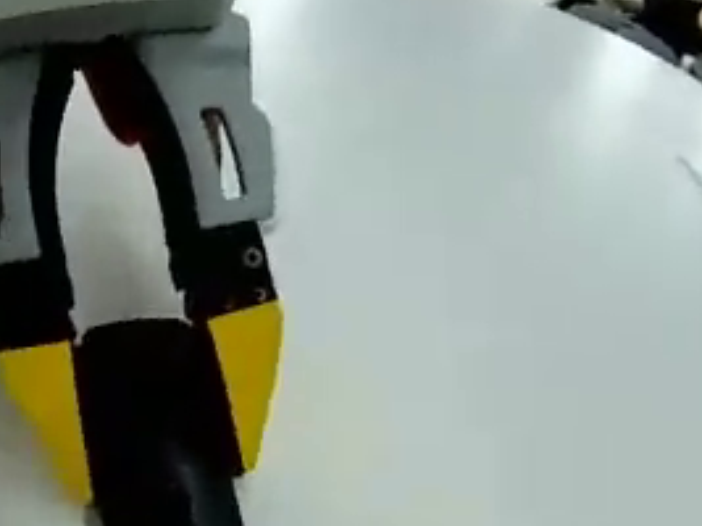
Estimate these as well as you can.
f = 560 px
Query: Does the remote at pixel column 174, row 522 sit beyond the 0.2 m mark from the camera? Yes or no?
Result: no
Query: From the camera, how far is pixel column 248, row 282? I need it in m.
Result: 0.142 m
Query: What's the 3D distance the table at pixel column 542, row 416 to the remote at pixel column 174, row 522? I need it in m.
Result: 0.148 m
Query: Say the depth of the table at pixel column 542, row 416. I need it in m.
Result: 0.206 m
